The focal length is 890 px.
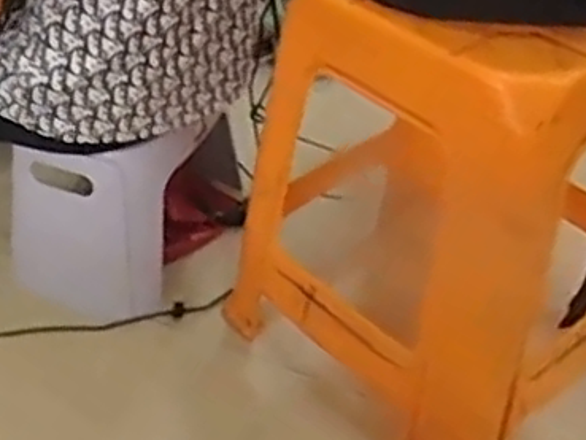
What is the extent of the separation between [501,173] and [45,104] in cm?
45.8

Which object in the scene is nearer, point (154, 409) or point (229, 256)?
point (154, 409)

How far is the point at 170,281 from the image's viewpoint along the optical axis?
1.215 metres

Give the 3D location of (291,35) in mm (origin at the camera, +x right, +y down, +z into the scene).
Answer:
(-2, -177, 854)

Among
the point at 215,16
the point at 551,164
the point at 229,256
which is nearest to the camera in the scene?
the point at 551,164

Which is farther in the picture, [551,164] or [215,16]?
[215,16]

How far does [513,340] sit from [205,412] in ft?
1.210

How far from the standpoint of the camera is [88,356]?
108.8 centimetres

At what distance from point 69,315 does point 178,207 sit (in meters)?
0.222

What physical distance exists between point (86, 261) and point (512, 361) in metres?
0.505

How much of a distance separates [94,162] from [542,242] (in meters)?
0.496

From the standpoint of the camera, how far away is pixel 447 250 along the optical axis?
2.779ft

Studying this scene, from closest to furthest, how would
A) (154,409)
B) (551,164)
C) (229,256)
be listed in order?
1. (551,164)
2. (154,409)
3. (229,256)

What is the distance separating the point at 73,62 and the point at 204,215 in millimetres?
421

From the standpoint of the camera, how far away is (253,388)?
3.549 feet

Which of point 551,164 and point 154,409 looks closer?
point 551,164

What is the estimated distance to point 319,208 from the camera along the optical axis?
4.124 feet

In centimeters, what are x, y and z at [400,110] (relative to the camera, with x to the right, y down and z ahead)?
(9.3, -9.7, 80.2)

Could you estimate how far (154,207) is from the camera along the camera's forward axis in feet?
3.577

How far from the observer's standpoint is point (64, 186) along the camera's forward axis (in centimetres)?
105.6

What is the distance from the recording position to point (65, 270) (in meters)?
1.106

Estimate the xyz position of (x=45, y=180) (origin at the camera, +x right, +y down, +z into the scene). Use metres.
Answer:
(-0.303, -0.047, 1.060)

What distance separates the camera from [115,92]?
0.920 meters
